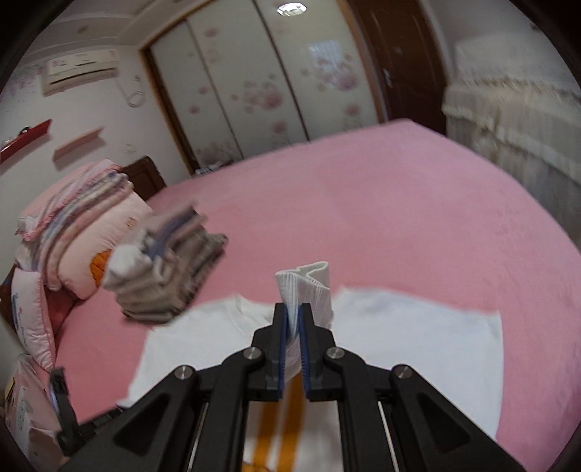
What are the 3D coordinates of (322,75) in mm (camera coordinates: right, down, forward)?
(271, -1551, 1496)

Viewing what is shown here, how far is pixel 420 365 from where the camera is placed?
0.188 meters

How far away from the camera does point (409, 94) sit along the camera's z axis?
1.838m

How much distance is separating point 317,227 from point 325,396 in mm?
428

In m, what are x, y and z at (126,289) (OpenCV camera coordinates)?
(-0.355, 0.083, 0.376)

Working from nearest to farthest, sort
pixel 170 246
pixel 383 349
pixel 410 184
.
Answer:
pixel 383 349 → pixel 170 246 → pixel 410 184

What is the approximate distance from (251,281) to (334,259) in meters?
0.160

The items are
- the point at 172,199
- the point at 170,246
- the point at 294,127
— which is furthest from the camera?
the point at 294,127

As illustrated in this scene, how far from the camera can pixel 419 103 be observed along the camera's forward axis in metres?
1.872

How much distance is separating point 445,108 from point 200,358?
206.7 centimetres

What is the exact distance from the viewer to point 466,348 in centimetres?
17.2

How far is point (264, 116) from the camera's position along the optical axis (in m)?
1.844

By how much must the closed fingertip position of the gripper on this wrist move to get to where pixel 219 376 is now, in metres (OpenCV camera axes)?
(-0.025, 0.006, -0.066)

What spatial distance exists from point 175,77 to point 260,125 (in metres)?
1.186

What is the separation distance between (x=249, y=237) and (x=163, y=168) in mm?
2005

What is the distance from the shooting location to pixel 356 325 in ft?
0.859

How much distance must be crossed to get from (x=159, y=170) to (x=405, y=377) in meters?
2.431

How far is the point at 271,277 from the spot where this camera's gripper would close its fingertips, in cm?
27.5

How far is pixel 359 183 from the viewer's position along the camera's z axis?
0.584 metres

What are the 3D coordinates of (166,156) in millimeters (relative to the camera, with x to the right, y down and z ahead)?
(-1339, -1012, 1949)

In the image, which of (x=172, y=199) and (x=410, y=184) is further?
(x=172, y=199)

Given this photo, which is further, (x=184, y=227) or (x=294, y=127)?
(x=294, y=127)

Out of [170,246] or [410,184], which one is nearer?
[170,246]

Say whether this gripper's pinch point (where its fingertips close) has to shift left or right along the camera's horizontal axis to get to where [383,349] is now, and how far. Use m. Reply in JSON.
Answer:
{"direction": "right", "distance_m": 0.103}

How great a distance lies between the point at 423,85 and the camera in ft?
5.604

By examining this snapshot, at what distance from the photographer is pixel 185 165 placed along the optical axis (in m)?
2.255

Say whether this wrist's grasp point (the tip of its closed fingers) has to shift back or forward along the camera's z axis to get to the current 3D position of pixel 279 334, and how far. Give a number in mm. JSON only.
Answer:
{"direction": "back", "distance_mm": 37}
